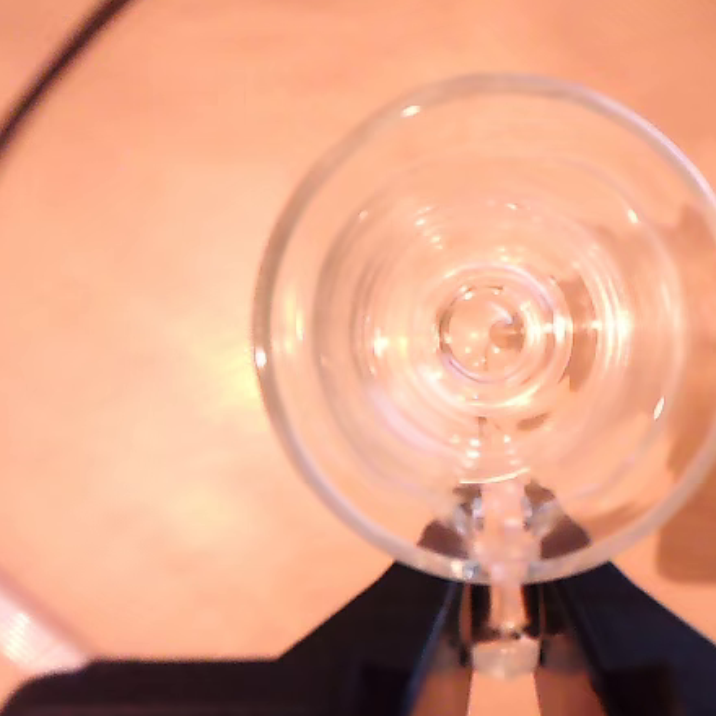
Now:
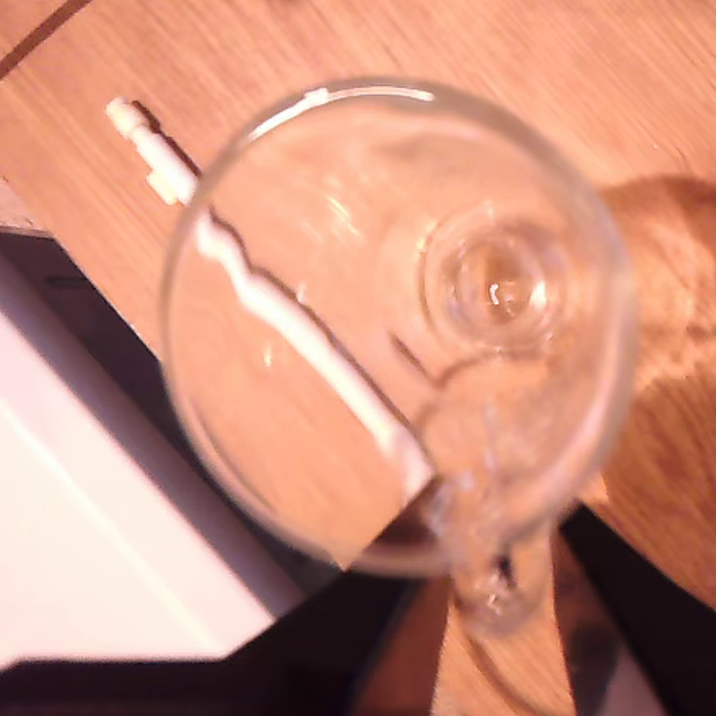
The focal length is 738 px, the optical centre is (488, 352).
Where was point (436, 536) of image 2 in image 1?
on the gripper
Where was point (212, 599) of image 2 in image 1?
out of view
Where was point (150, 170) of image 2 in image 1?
out of view
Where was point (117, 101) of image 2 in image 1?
out of view
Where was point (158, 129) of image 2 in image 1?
out of view
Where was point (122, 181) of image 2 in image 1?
out of view
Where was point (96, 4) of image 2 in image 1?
out of view
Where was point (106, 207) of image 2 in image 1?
out of view
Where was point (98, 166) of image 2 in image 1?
out of view
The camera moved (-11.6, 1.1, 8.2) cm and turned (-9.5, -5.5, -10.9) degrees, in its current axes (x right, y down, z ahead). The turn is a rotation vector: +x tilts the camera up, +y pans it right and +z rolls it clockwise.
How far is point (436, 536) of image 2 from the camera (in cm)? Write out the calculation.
Same point in image 1: it moves with the camera, so can't triangulate
Estimated depth ≈ 11.1 cm
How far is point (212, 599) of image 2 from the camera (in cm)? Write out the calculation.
Same point in image 1: out of view, so can't triangulate
Estimated depth ≈ 23.6 cm
